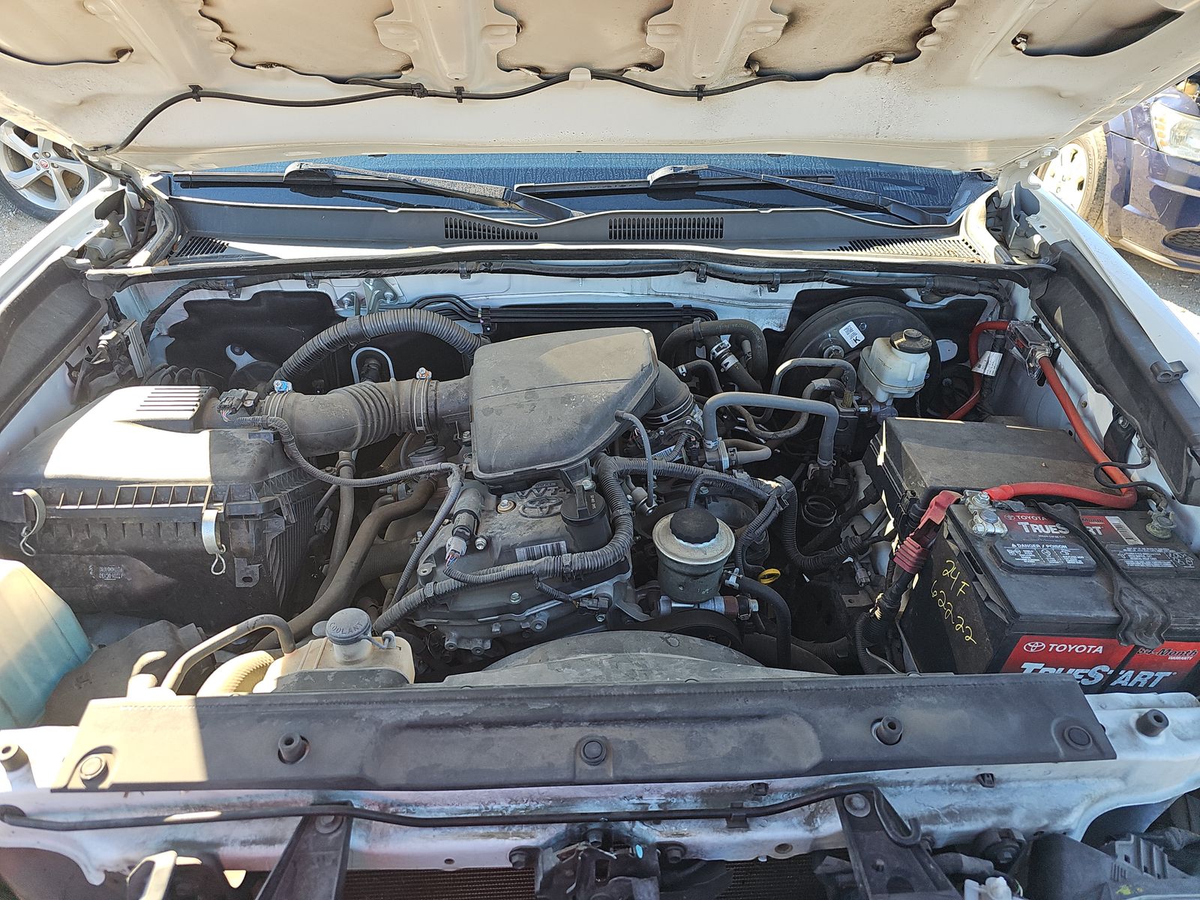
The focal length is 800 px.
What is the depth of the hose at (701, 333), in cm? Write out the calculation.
Opposite edges: (661, 345), (768, 363)
Real size ≈ 15.4 cm
Apparent size = √((768 − 661)² + (363 − 345)²) = 109 px
Depth = focal length × real size ÷ apparent size = 800 × 15.4 ÷ 109 = 113.0 cm
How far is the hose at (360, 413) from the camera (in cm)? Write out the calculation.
Opposite edges: (252, 413), (469, 387)
Real size ≈ 28.0 cm
Apparent size = √((469 − 252)² + (413 − 387)²) = 219 px
Depth = focal length × real size ÷ apparent size = 800 × 28.0 ÷ 219 = 102.3 cm
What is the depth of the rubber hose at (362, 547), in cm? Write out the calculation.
Opposite edges: (422, 480), (301, 638)
Real size ≈ 26.9 cm
Apparent size = √((422 − 301)² + (638 − 480)²) = 199 px
Depth = focal length × real size ÷ apparent size = 800 × 26.9 ÷ 199 = 108.1 cm
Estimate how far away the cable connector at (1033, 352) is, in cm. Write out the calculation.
Opposite edges: (1010, 322), (1043, 374)
Real size ≈ 9.0 cm
Apparent size = √((1043 − 1010)² + (374 − 322)²) = 62 px
Depth = focal length × real size ÷ apparent size = 800 × 9.0 ÷ 62 = 116.1 cm
